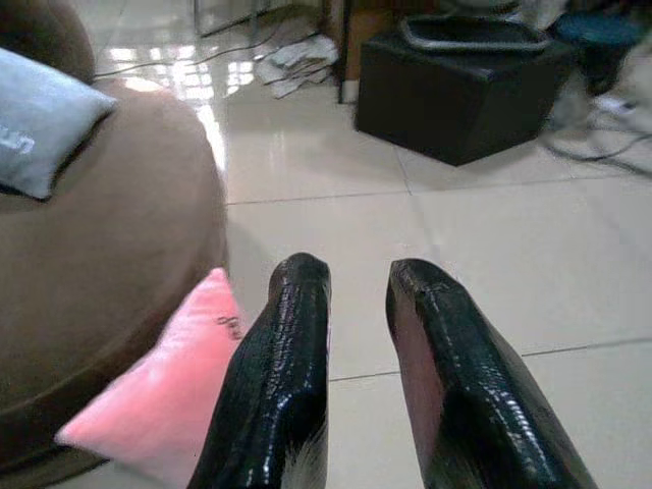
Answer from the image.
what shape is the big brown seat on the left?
it has a rounded shape.

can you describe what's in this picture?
two shiny black gripper fingers point out over a pale tiled floor, with a brown seat, a grey pillow and a pink pillow on the left and a black box-like piece with a tray on it at the back.

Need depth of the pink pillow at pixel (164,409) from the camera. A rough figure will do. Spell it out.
Forty-eight centimetres

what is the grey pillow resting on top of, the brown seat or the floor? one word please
seat

